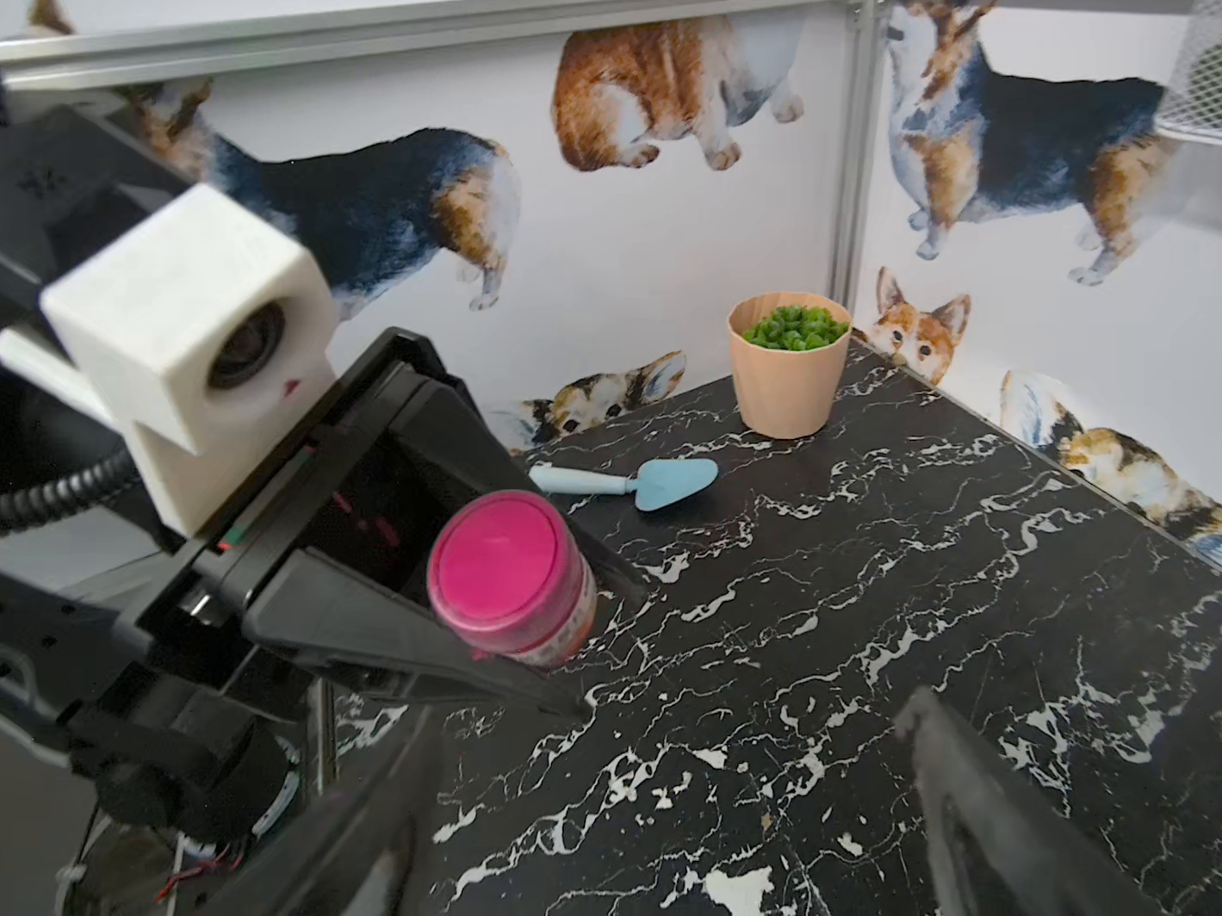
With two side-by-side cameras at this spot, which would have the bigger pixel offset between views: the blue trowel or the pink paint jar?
The pink paint jar.
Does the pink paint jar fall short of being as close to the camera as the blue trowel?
No.
